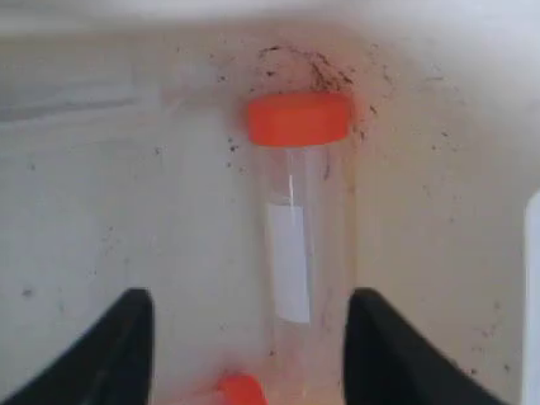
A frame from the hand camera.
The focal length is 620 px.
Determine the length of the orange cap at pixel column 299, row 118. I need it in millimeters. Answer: 35 millimeters
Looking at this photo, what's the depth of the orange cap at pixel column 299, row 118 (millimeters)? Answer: 204 millimeters
